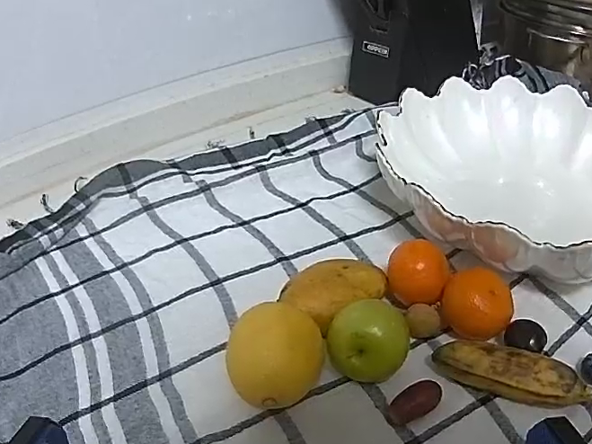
If the robot grabbed the lemon when it meant to grab the green apple, did it err to the right or left?
=> left
Reading across the image the way English is read, which one comes earlier, the lemon or the green apple?
=> the lemon
